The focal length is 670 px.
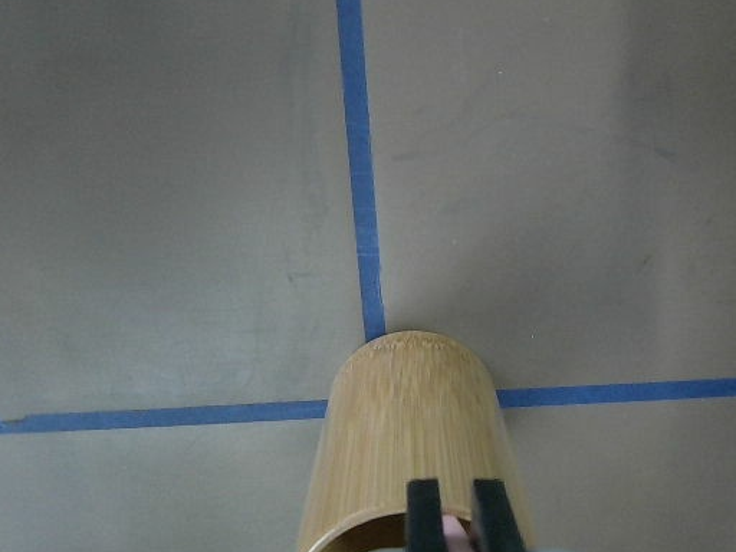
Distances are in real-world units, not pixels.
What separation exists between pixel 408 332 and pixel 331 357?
0.129 ft

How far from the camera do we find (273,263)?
0.303 m

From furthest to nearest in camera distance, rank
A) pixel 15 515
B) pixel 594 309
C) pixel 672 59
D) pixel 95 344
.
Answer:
pixel 15 515 > pixel 95 344 > pixel 594 309 > pixel 672 59

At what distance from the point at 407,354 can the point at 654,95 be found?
0.149 meters

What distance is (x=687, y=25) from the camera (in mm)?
260

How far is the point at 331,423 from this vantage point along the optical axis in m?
0.274

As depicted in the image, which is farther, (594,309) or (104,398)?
(104,398)

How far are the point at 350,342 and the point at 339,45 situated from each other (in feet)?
0.432

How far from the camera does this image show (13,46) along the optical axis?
0.280m

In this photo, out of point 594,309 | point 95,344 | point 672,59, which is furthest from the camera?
point 95,344

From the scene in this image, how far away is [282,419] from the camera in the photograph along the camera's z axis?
12.95 inches

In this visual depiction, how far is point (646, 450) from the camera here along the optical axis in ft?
1.061

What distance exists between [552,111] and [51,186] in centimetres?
21.7

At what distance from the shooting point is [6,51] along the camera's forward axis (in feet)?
0.920

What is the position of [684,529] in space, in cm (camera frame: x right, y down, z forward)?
(16.5, 13.2, 33.7)

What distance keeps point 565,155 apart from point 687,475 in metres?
0.176

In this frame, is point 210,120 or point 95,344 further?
point 95,344

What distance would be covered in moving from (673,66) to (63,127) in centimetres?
25.4

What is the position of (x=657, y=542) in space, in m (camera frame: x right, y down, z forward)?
(0.152, 0.140, 0.341)

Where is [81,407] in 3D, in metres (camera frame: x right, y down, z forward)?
(-0.140, 0.064, 0.333)

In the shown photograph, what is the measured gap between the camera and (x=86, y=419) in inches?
13.20

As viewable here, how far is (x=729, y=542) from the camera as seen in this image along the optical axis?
1.111 feet

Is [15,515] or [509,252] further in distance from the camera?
[15,515]
